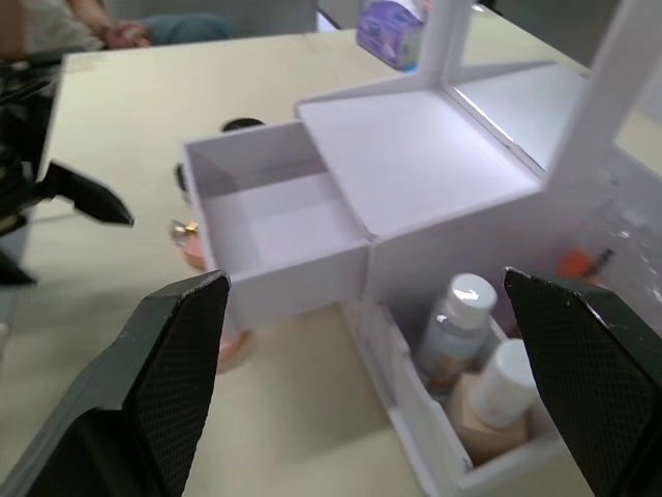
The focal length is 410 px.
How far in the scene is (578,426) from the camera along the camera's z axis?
0.074 m

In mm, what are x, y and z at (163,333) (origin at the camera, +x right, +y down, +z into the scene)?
(-28, 15, 67)

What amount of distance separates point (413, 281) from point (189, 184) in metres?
0.154

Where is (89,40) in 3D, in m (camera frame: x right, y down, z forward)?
(-0.569, -0.477, 0.944)

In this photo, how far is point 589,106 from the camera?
0.655ft

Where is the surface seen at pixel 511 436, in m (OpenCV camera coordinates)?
(0.084, 0.090, 0.190)

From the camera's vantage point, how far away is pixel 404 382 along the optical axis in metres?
0.239

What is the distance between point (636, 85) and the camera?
19.5 cm

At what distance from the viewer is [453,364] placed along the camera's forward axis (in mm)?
227

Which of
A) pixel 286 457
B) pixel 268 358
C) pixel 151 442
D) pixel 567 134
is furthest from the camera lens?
pixel 268 358

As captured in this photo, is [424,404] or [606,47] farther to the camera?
[424,404]

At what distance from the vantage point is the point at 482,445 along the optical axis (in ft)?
0.659

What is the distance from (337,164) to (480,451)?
0.184m

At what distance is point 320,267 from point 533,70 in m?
0.296

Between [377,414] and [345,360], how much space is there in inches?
1.73

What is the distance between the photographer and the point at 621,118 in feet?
0.689

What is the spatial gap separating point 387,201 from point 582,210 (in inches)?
5.44

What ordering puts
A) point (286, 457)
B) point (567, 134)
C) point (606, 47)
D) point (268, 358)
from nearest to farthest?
point (606, 47) < point (567, 134) < point (286, 457) < point (268, 358)

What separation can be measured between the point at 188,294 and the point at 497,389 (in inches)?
6.07

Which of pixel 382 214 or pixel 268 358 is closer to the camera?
pixel 382 214

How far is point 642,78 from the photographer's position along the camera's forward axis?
7.58 inches

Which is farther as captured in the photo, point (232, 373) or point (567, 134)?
point (232, 373)

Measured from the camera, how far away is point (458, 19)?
0.305 metres
